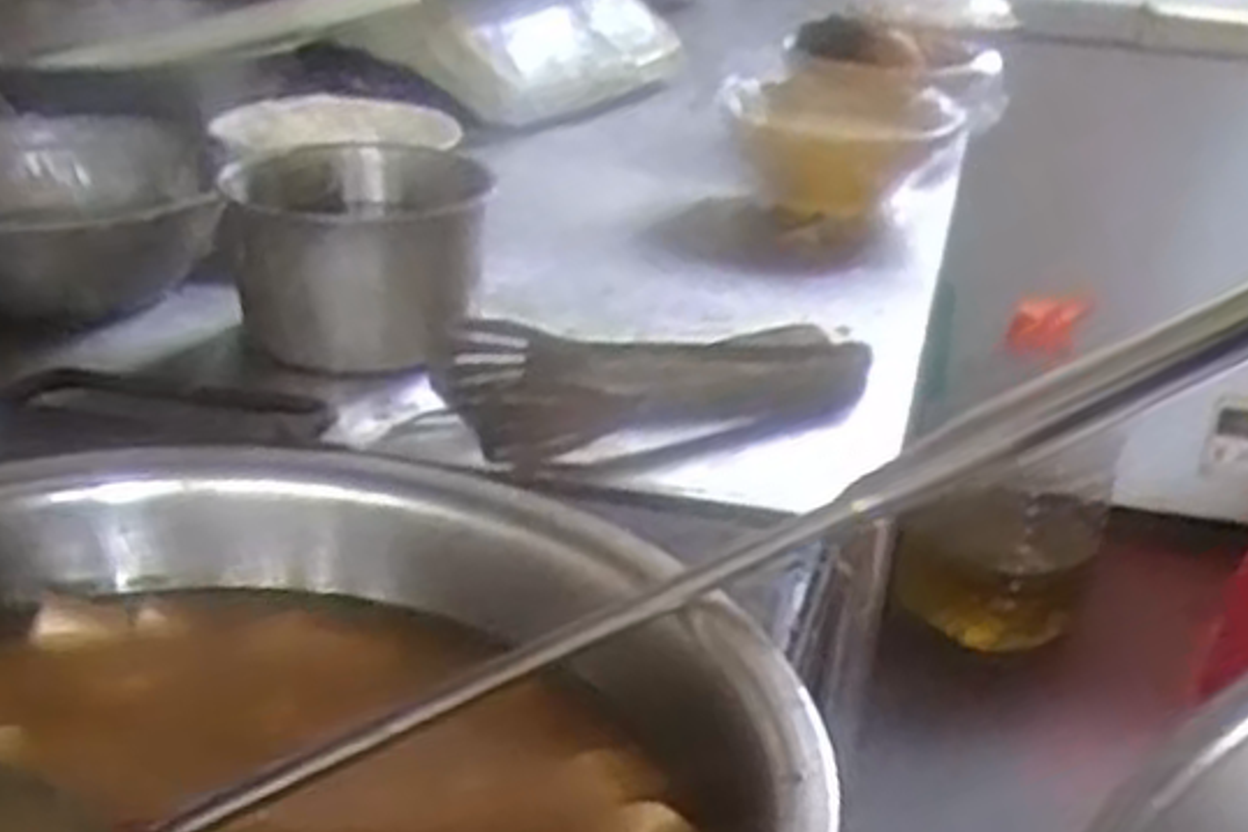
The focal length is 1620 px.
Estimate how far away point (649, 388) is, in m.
0.808
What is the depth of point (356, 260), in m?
0.856
